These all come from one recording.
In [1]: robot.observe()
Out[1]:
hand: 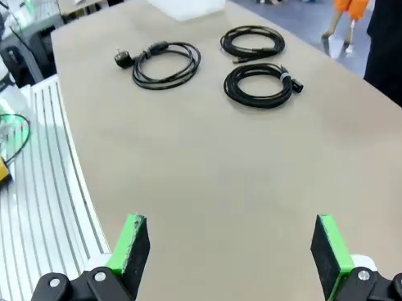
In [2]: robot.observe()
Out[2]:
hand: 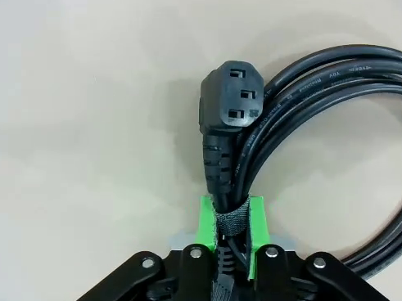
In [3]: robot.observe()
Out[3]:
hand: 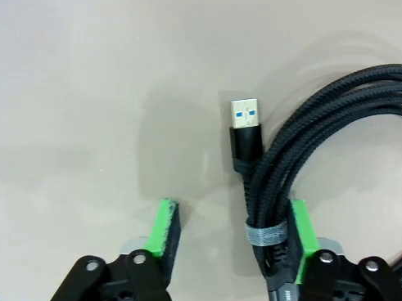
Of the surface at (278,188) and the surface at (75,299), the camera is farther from the surface at (278,188).
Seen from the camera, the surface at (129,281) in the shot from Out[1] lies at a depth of 10.3 centimeters.
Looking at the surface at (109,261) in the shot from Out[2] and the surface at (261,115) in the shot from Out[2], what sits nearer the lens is the surface at (261,115) in the shot from Out[2].
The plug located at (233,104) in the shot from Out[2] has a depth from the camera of 11.2 centimeters.
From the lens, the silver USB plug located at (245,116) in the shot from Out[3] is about 12.9 centimeters away.
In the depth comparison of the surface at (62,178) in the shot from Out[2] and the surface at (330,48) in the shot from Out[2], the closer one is the surface at (330,48) in the shot from Out[2].
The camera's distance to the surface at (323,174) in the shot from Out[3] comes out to 14.1 centimeters.
